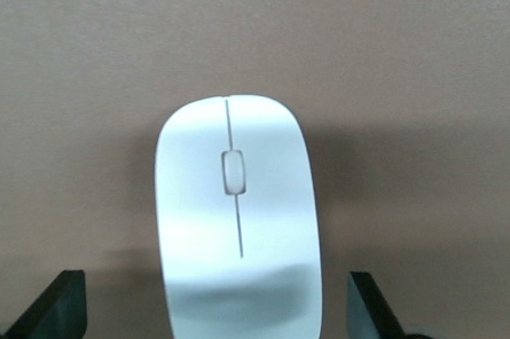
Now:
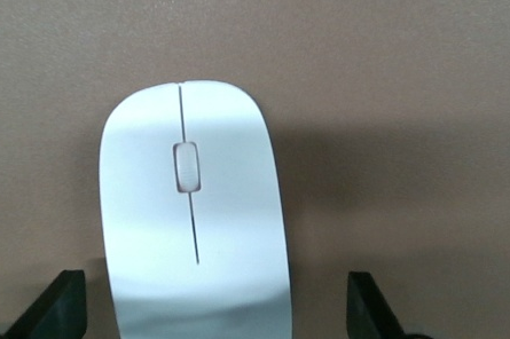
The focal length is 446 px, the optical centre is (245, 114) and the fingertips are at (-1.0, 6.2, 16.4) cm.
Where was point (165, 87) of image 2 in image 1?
[213, 100]
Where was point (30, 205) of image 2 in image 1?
[88, 202]
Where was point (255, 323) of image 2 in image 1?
[289, 306]
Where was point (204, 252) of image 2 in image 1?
[248, 248]
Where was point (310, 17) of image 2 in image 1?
[341, 39]
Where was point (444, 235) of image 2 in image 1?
[456, 232]
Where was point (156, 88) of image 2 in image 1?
[205, 101]
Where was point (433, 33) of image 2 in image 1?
[452, 54]
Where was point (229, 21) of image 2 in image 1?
[269, 41]
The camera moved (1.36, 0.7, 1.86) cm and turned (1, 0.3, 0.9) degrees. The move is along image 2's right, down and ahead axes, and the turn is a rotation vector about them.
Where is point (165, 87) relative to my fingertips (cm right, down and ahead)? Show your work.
Same point in image 1: (213, 100)
Lens distortion: small
Corrected for the turn = (213, 100) rotated by (-1, -0.3, -0.9) degrees = (211, 108)
Parallax in x = 211 - 165 = 46 px
Pixels from centre = 211 - 245 = -34 px
Depth = (focal length * move right - pixels from centre * move ahead) / parallax = (446 * 1.36 - (-34) * 1.86) / 46 = (606.56 - (-63.24)) / 46 = 669.8 / 46 = 14.6 cm
Right of the camera = (x - centre x) * depth / focal length = (165 - 245) * 14.6 / 446 = -2.6 cm
Down from the camera = (y - centre y) * depth / focal length = (87 - 114) * 14.6 / 446 = -0.9 cm
From the fingertips = (right, down, depth) - fingertips = (-2.6, -0.9, 14.6) - (-1.0, 6.2, 16.4) = (-1.6, -7.1, -1.8) cm
Between the fingers? no
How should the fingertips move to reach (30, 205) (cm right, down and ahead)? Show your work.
Same point in image 1: (88, 202)
Lens distortion: small
Corrected for the turn = (88, 202) rotated by (-1, -0.3, -0.9) degrees = (86, 213)
Parallax in x = 86 - 30 = 56 px
Pixels from centre = 86 - 245 = -159 px
Depth = (focal length * move right - pixels from centre * move ahead) / parallax = (446 * 1.36 - (-159) * 1.86) / 56 = (606.56 - (-295.74)) / 56 = 902.3 / 56 = 16.1 cm
Right of the camera = (x - centre x) * depth / focal length = (30 - 245) * 16.1 / 446 = -7.8 cm
Down from the camera = (y - centre y) * depth / focal length = (205 - 114) * 16.1 / 446 = 3.3 cm
From the fingertips = (right, down, depth) - fingertips = (-7.8, 3.3, 16.1) - (-1.0, 6.2, 16.4) = (-6.8, -2.9, -0.3) cm
Between the fingers? no
